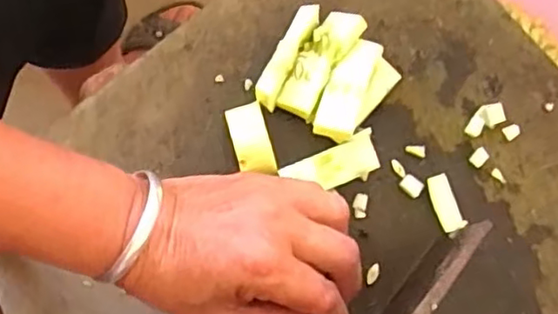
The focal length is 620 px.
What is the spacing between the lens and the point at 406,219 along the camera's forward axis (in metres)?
0.377

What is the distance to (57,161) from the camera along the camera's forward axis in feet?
0.971

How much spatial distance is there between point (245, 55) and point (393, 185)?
12.0 cm

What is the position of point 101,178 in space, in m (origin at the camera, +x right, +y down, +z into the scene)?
(-0.090, 0.011, 0.307)

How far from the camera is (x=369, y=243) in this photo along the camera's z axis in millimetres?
372

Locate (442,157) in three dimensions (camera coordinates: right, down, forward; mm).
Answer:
(100, 1, 389)

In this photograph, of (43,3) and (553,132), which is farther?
(43,3)

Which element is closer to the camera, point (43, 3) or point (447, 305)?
point (447, 305)

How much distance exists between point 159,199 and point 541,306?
0.778 feet

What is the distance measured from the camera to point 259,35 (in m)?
0.387

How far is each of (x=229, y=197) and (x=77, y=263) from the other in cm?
8.2

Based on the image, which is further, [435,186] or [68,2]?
[68,2]

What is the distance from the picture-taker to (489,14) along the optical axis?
41.0 cm

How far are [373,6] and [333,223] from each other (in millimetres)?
153

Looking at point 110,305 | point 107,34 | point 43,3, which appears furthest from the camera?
point 110,305

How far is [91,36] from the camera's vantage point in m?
0.488

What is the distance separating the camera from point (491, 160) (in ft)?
1.280

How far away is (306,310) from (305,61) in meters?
0.146

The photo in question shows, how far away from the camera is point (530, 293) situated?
1.253ft

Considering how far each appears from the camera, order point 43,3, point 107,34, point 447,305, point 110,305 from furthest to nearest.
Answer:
point 110,305 → point 107,34 → point 43,3 → point 447,305

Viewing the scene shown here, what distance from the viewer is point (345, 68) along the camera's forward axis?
37.1 cm

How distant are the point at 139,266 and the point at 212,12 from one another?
6.54 inches

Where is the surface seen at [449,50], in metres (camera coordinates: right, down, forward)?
(0.107, -0.067, 0.400)
